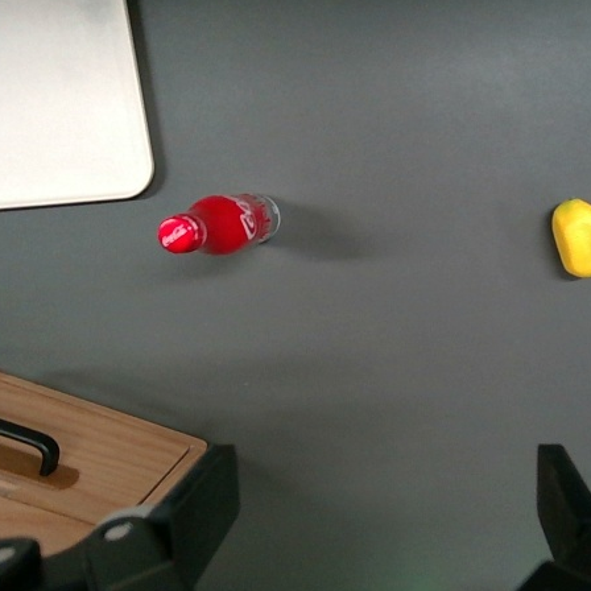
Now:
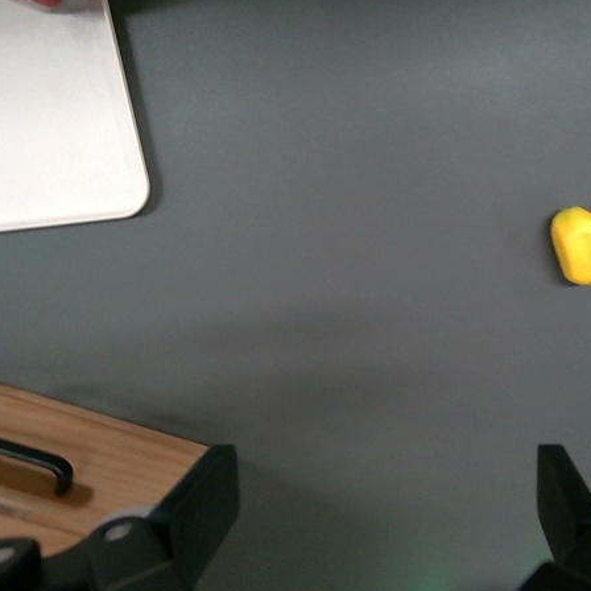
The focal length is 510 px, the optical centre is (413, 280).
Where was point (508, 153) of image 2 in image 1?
[511, 146]
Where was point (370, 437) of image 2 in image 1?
[365, 431]
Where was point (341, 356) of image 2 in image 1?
[338, 346]
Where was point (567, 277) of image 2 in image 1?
[567, 269]
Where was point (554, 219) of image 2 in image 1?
[555, 211]
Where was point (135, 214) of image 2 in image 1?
[138, 195]
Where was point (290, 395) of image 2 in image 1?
[286, 385]
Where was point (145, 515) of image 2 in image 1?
on the gripper
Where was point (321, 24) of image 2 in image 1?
[331, 15]
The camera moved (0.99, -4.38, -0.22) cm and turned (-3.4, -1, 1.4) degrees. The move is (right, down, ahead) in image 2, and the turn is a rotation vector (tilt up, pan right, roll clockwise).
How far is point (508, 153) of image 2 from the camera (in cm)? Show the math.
In image 1: (511, 146)
Lens distortion: small
Without the rotation = (511, 146) rotated by (3.4, 1, -1.4) degrees = (518, 110)
Disparity in y = 110 - 153 = -43 px
Pixels from centre = 110 - 280 = -170 px
Depth = (focal length · move down - pixels from centre · move ahead) / disparity = (510 · (-4.38) - (-170) · (-0.22)) / (-43) = (-2233.8 - 37.4) / (-43) = -2271.2 / (-43) = 52.8 cm
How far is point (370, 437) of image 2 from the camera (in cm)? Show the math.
In image 1: (365, 431)
Lens distortion: small
Without the rotation = (365, 431) rotated by (3.4, 1, -1.4) degrees = (378, 399)
Disparity in y = 399 - 437 = -38 px
Pixels from centre = 399 - 280 = 119 px
Depth = (focal length · move down - pixels from centre · move ahead) / disparity = (510 · (-4.38) - 119 · (-0.22)) / (-38) = (-2233.8 - (-26.18)) / (-38) = -2207.62 / (-38) = 58.1 cm
